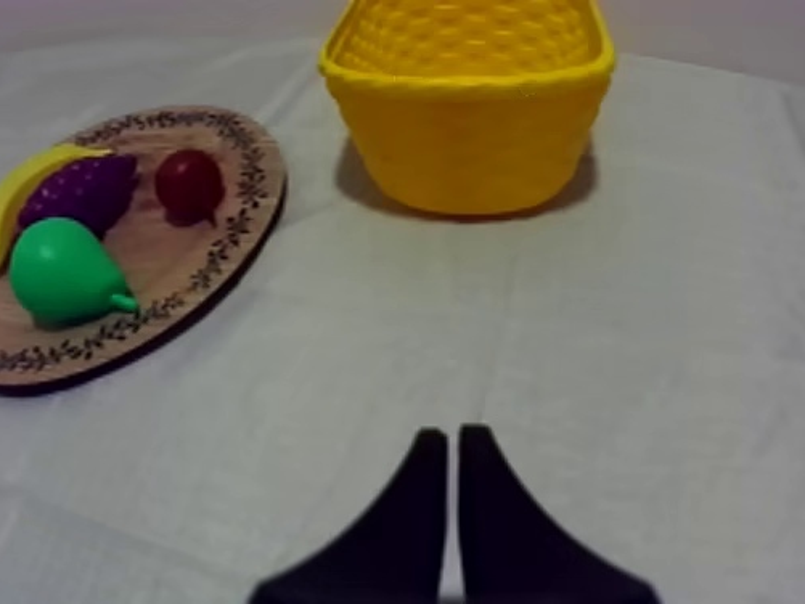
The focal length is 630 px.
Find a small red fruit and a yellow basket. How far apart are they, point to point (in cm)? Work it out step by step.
Small red fruit: at (187, 175), depth ≈ 37.6 cm
Yellow basket: at (468, 137), depth ≈ 34.2 cm
Difference in the image plane ≈ 18.7 cm
Depth difference = 37.6 − 34.2 = 3.4 cm
Straight-line distance = √(difference in the image plane² + depth difference²) = √(18.7² + 3.4²) = 19.0 cm
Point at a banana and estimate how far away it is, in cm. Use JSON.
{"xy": [12, 193], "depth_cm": 38.4}
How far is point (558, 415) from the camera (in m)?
0.302
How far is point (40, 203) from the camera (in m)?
0.349
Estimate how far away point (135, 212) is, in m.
0.408
